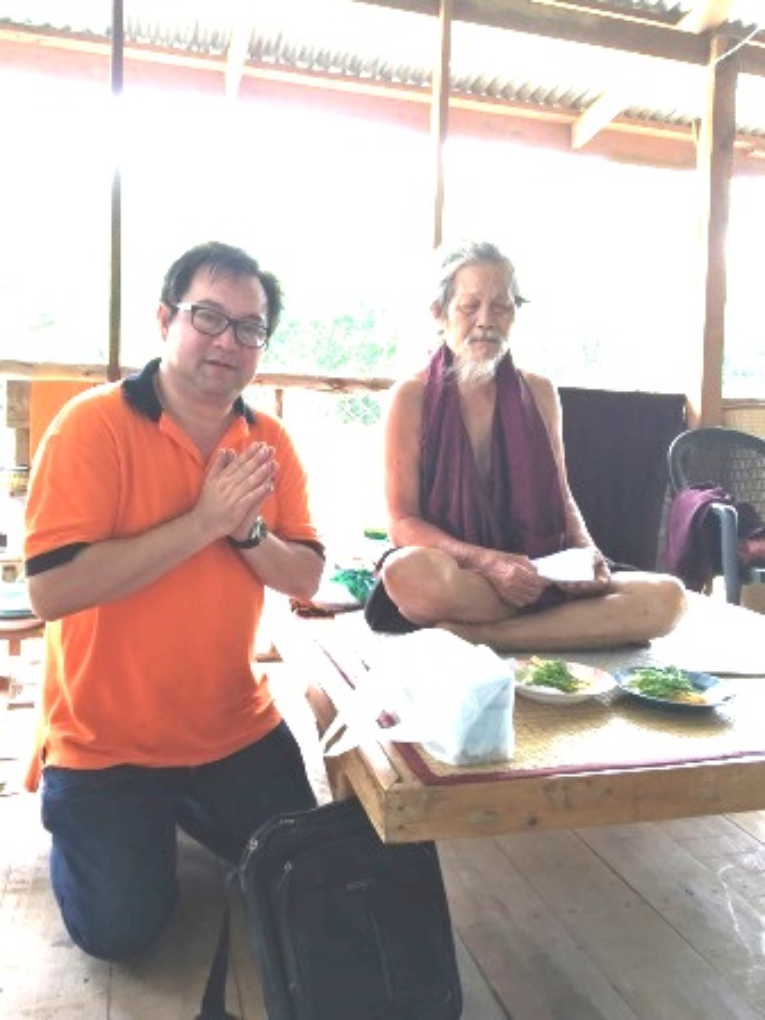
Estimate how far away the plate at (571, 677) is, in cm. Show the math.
Endpoints: (515, 678), (616, 686)
Physical span ≈ 17.0 cm
Span in pixels = √((616 - 515)² + (686 - 678)²) = 101 px
Focal length ≈ 860 px
Depth = focal length × physical span / span in pixels = 860 × 17.0 / 101 = 144.8 cm
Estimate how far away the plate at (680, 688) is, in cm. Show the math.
Endpoints: (615, 678), (732, 695)
Physical span ≈ 19.7 cm
Span in pixels = √((732 - 615)² + (695 - 678)²) = 118 px
Depth = focal length × physical span / span in pixels = 860 × 19.7 / 118 = 143.6 cm
